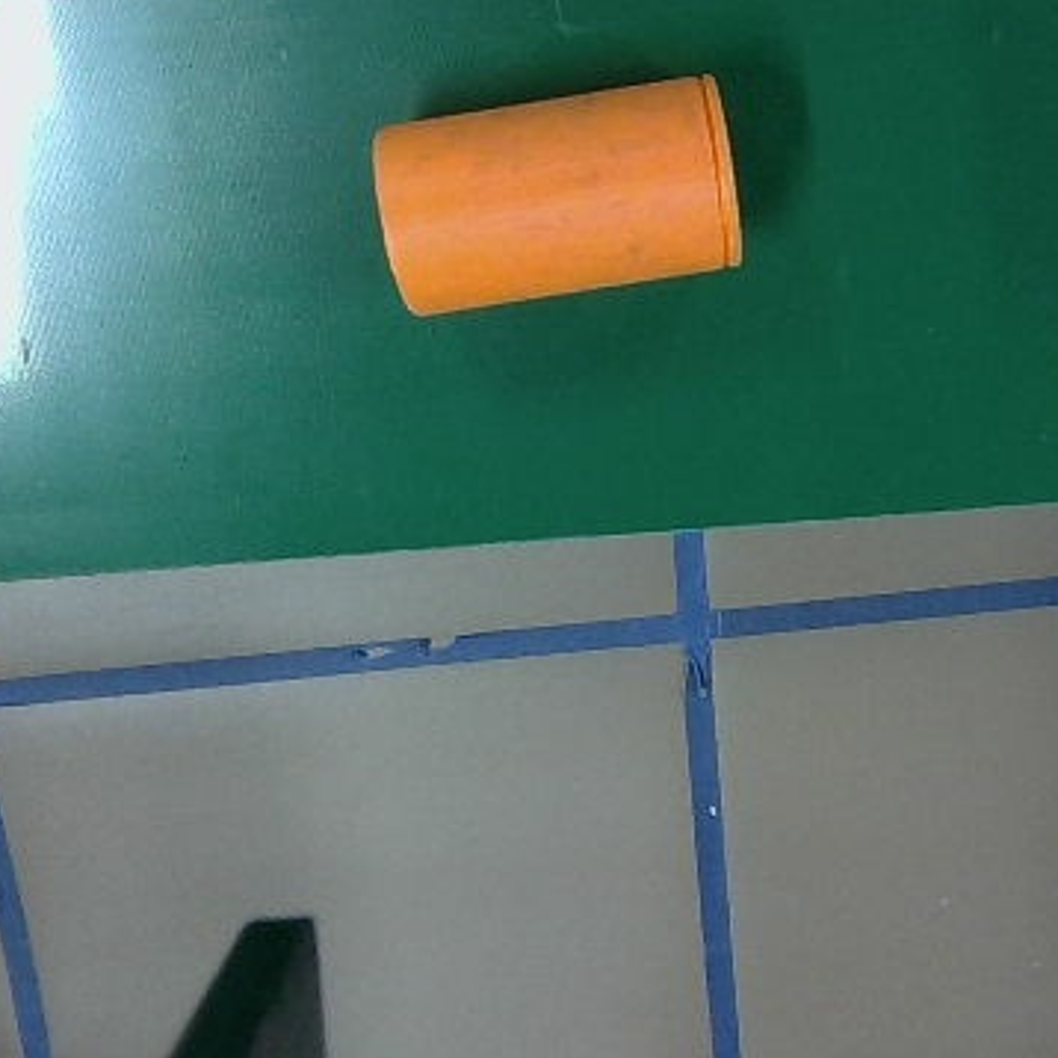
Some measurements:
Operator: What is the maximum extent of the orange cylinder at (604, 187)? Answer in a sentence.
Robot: The actual length of the orange cylinder at (604, 187) is close to 8.2 cm.
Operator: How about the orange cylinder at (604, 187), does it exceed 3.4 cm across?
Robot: yes
